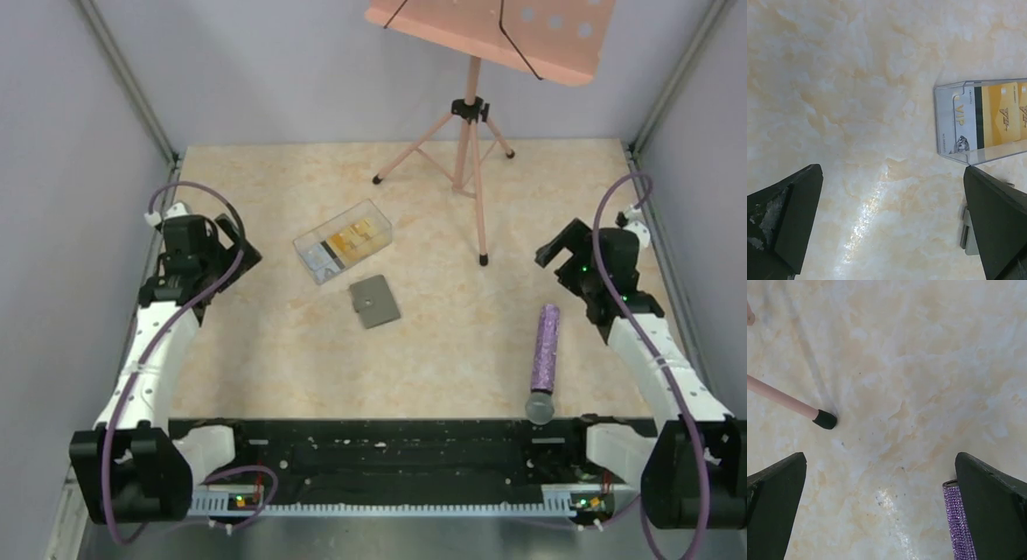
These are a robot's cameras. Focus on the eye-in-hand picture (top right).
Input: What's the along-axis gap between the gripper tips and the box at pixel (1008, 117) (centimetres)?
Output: Approx. 18.1 cm
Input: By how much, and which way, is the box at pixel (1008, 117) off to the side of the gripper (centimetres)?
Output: Right by 17.1 cm
